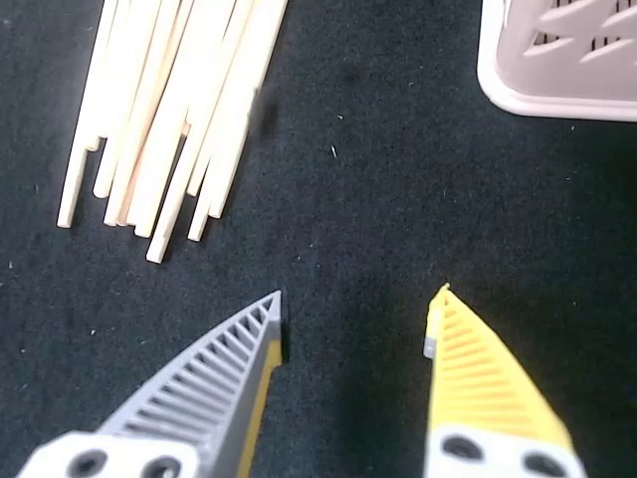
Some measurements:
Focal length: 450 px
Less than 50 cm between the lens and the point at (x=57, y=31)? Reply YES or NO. YES
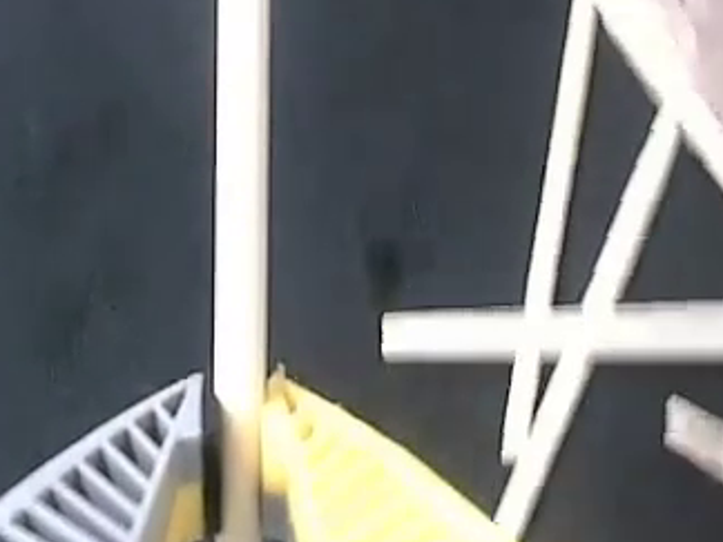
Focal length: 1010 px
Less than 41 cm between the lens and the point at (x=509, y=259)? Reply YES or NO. YES
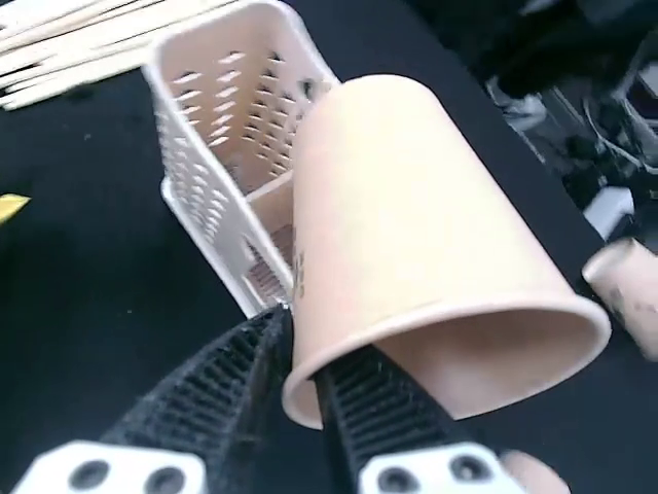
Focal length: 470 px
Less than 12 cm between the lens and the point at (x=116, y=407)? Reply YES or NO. NO
